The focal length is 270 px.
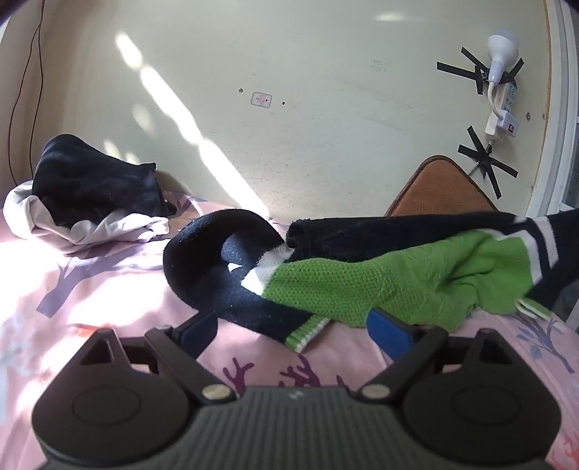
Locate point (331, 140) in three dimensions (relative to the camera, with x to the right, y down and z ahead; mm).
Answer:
(65, -196, 459)

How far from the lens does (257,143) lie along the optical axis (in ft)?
1.464

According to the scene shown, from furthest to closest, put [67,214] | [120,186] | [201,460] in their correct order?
[120,186], [67,214], [201,460]

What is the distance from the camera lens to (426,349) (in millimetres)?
77

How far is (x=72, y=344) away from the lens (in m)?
0.127

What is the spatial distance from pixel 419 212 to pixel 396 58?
0.322 m

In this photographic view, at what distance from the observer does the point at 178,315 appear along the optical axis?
7.62 inches

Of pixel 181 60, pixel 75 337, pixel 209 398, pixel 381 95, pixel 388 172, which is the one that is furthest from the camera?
pixel 388 172

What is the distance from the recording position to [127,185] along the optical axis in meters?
0.289

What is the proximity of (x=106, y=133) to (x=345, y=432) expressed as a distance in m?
0.567

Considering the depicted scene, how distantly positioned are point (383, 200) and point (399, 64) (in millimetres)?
284

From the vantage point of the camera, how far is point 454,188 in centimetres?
51.0

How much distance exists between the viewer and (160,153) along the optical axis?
1.398 feet

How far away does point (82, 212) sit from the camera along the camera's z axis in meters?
0.230

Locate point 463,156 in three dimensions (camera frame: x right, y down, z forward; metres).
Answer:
(0.375, -0.206, 0.497)

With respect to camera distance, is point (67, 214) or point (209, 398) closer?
point (209, 398)

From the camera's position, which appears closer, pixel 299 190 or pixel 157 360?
pixel 157 360

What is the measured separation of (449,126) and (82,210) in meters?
0.651

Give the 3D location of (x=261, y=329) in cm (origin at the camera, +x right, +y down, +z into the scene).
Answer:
(-2.6, 6.1, 19.9)

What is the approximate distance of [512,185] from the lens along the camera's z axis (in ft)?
1.784

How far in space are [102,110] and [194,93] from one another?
19.4 cm

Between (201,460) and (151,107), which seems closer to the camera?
(201,460)

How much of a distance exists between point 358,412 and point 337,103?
0.486 m
